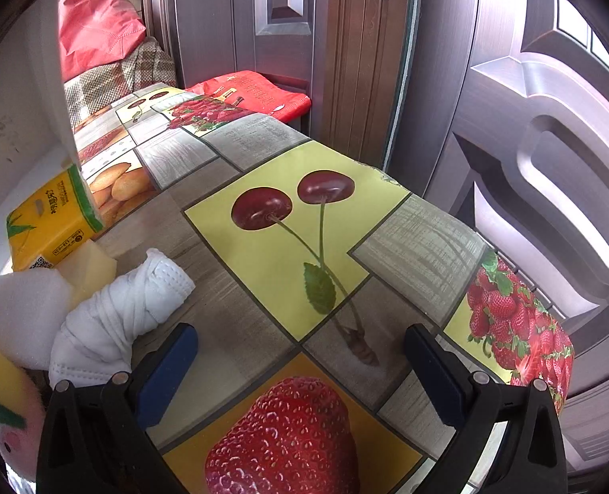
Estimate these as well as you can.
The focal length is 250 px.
Report the depth value at the surface at x=288, y=449. Tell me briefly.
Somewhere near 7.5 centimeters.

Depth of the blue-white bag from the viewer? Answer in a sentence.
I can't answer that: there isn't a blue-white bag in the photo.

Give the pixel coordinates of a rolled white cloth.
x=119, y=311

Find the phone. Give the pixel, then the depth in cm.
I can't spot any phone.

i need the depth for the red bag at x=255, y=91
Tell me briefly.
Maybe 52.2 centimeters.

Depth ordering question: the surface at x=354, y=77 in front of the surface at x=482, y=359 relative to the camera? Yes or no?
No

